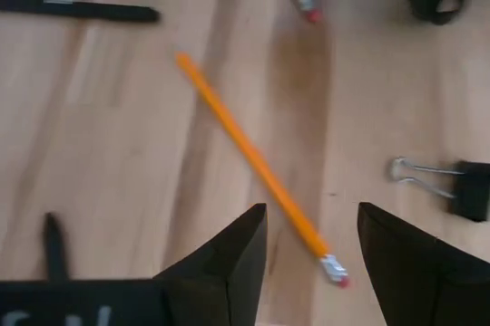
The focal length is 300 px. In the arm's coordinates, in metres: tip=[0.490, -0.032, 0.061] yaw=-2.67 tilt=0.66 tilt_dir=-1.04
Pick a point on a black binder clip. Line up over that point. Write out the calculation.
Black binder clip: at (474, 175)
Spot straight below the gripper: (311, 227)
Offset right in the image ≈ 0.092 m
Offset up in the image ≈ 0.028 m
Image right, in the arm's axes = (cos(yaw), sin(yaw)) = (cos(-2.67), sin(-2.67)) = (-0.891, -0.454)
Image up, in the arm's axes = (-sin(yaw), cos(yaw)) = (0.454, -0.891)
Move = offset right × image right + offset up × image up = 0.092 × (-0.891, -0.454) + 0.028 × (0.454, -0.891) = (-0.069, -0.067) m
Target = tip + move = (0.490, -0.032) + (-0.069, -0.067) = (0.421, -0.099) m
Length of the move = √((-0.069)² + (-0.067)²) = 0.096 m
Lined up to begin with (within 0.02 m)? 0.096 ≥ 0.02, so no
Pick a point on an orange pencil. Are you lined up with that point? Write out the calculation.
Orange pencil: at (336, 272)
Spot straight below the gripper: (311, 227)
Offset right in the image ≈ 0.014 m
Offset up in the image ≈ -0.024 m
Image right, in the arm's axes = (cos(yaw), sin(yaw)) = (cos(-2.67), sin(-2.67)) = (-0.891, -0.454)
Image up, in the arm's axes = (-sin(yaw), cos(yaw)) = (0.454, -0.891)
Move = offset right × image right + offset up × image up = 0.014 × (-0.891, -0.454) + (-0.024) × (0.454, -0.891) = (-0.023, 0.015) m
Target = tip + move = (0.490, -0.032) + (-0.023, 0.015) = (0.467, -0.017) m
Length of the move = √((-0.023)² + 0.015²) = 0.027 m
Lined up (within 0.02 m)? 0.027 ≥ 0.02, so no
